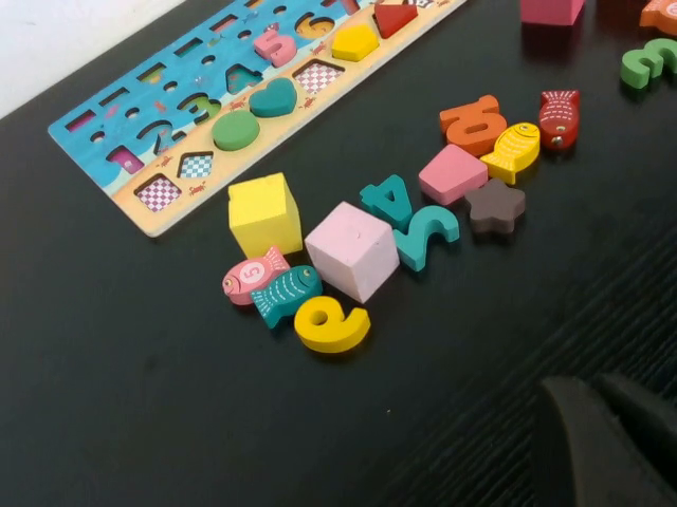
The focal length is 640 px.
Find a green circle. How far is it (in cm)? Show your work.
Position in the image: (236, 129)
Edges: (213, 141), (256, 120)
Size in pixels = sqrt((256 - 213)^2 + (141 - 120)^2) = 48 px
Physical size ≈ 3.6 cm
Depth = focal length * physical size / size in pixels = 640 * 3.6 / 48 = 48.0 cm
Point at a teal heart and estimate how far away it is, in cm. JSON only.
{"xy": [276, 100], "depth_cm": 49.0}
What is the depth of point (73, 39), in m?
0.606
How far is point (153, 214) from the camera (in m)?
0.460
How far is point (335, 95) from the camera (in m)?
0.489
